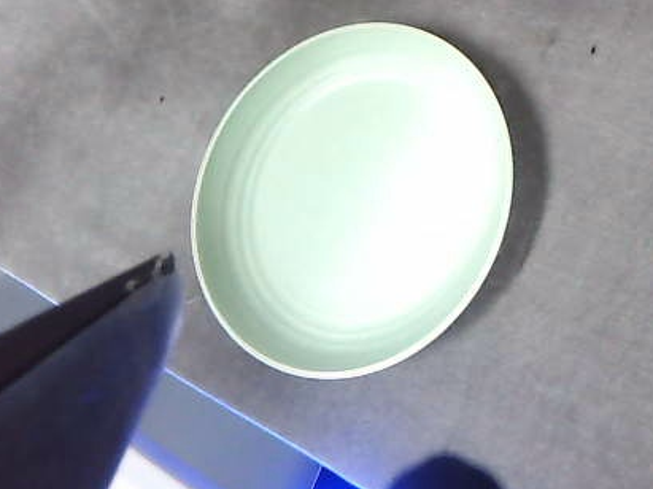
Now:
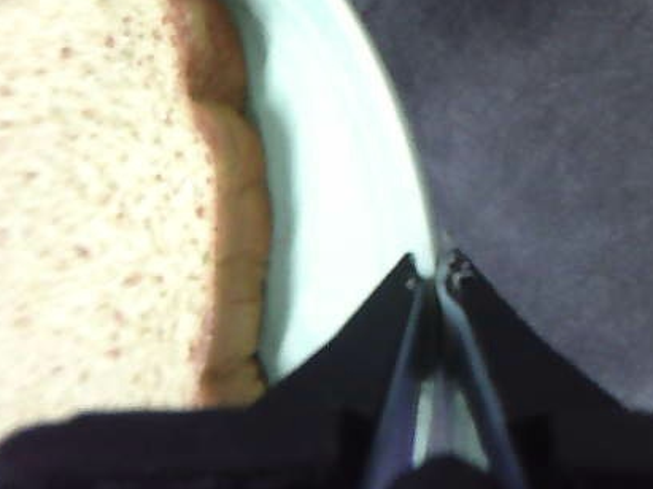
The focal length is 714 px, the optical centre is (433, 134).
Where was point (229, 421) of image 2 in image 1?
on the gripper
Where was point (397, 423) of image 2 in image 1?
on the gripper
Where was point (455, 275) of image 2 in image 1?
on the gripper
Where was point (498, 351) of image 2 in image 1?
on the gripper
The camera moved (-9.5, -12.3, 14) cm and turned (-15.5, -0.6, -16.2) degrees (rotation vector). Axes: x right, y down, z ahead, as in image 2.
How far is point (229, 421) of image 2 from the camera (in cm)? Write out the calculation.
Same point in image 1: it moves with the camera, so can't triangulate
Depth by eye ≈ 5.7 cm
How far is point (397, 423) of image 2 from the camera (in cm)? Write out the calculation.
Same point in image 1: it moves with the camera, so can't triangulate
Depth by eye ≈ 9.2 cm
